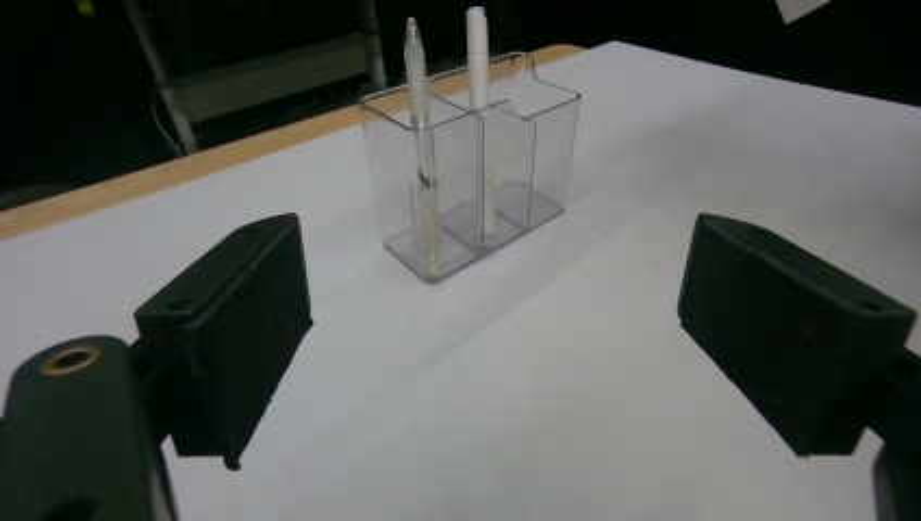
Can the hand, opened 9.5 centimeters, get around the holder at (494, 153)?
No.

